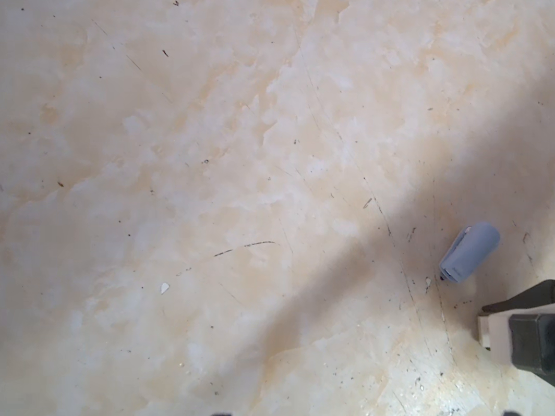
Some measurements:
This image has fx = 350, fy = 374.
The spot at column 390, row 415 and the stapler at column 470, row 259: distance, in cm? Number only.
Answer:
14.5
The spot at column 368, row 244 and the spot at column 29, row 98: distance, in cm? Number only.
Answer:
28.3
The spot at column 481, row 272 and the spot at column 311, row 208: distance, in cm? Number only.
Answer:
17.9
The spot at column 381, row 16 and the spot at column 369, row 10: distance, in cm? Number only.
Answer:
1.4
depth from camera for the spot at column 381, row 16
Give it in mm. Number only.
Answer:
375
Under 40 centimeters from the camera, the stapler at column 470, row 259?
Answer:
Yes.
